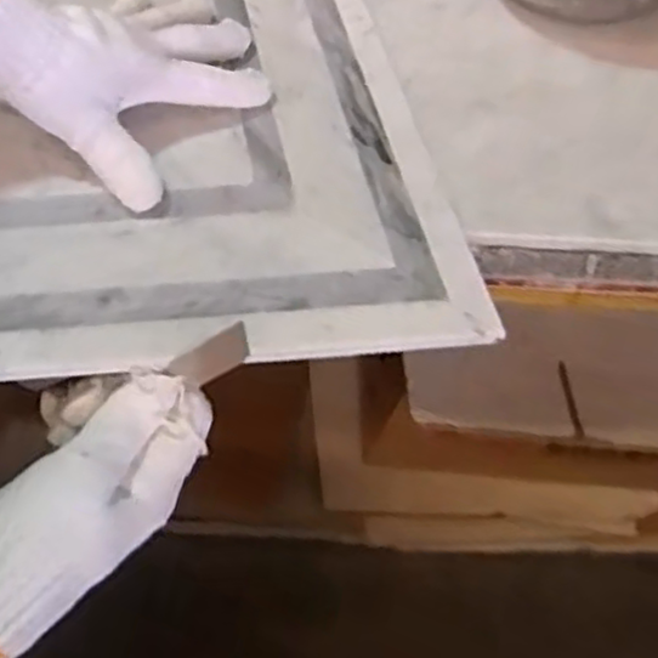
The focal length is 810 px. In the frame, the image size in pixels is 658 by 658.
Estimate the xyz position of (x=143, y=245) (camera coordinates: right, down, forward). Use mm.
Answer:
(-93, -42, 394)

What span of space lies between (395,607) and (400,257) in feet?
2.944

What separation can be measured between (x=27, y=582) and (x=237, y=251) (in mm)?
174

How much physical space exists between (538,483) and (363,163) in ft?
2.347

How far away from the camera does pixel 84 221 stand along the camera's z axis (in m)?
0.394

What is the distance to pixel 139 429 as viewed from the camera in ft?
1.208

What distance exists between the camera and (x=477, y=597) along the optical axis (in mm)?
1246

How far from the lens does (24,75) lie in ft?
1.206

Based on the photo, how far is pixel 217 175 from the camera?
1.404ft

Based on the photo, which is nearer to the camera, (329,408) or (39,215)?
(39,215)

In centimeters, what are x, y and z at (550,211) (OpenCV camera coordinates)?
(11.4, -6.7, 46.5)

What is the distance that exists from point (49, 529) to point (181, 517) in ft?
2.249

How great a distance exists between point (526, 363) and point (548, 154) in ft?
1.483

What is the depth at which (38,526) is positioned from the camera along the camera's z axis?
0.338 m

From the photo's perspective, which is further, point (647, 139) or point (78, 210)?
point (647, 139)

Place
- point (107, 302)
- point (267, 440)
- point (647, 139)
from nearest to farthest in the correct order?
point (107, 302) < point (647, 139) < point (267, 440)

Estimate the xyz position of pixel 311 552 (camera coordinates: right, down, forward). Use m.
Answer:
(-0.040, 0.303, 1.245)

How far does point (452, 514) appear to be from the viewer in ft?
3.473

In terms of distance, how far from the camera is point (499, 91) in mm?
513

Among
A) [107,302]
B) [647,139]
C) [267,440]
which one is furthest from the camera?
[267,440]

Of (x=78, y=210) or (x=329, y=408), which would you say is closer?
(x=78, y=210)

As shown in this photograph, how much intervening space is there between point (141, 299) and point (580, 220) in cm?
24.2

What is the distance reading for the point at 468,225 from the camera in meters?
0.454
